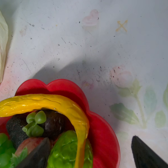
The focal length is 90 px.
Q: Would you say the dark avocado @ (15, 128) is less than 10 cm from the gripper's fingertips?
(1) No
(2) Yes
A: (1) No
